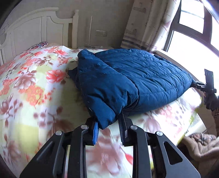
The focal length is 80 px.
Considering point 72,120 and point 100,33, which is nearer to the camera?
point 72,120

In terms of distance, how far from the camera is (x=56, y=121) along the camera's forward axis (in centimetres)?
13.5

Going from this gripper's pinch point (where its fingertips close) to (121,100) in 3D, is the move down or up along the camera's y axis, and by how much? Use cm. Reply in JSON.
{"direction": "up", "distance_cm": 2.2}

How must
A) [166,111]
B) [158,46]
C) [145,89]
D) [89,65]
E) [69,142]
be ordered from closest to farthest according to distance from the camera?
1. [69,142]
2. [145,89]
3. [89,65]
4. [166,111]
5. [158,46]

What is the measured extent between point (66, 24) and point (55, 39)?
0.236 m

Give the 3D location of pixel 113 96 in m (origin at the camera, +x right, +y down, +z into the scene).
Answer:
(0.004, 0.007, 0.108)

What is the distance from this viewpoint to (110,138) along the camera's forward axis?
0.438ft

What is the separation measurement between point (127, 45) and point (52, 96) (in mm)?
1033

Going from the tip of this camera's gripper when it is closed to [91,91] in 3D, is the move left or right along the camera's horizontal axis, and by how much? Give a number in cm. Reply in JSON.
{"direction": "left", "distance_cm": 2.4}

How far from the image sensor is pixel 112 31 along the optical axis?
1024 mm

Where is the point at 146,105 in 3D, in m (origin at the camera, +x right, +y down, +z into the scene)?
(0.064, 0.027, 0.138)

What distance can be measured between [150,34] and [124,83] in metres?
0.843

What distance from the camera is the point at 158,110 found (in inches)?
7.80

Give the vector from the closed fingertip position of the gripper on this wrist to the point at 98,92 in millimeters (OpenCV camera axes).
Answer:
(-14, -32, -23)

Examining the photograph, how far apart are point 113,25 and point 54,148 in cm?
135.7

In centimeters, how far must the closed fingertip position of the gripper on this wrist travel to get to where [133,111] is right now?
4.1

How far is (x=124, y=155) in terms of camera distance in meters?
0.112

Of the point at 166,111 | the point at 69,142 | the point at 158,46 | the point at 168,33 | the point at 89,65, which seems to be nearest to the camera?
the point at 69,142

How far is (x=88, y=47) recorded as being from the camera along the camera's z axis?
0.985 meters

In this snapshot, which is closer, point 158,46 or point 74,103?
point 74,103

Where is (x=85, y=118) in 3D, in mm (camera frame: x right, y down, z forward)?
(-48, 56, 155)

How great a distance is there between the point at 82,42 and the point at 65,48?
27.90 inches

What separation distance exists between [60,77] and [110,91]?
0.207 metres

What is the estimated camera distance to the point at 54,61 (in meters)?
0.277

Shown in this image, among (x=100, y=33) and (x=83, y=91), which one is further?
(x=100, y=33)

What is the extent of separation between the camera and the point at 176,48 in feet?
2.587

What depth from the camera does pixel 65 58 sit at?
337 mm
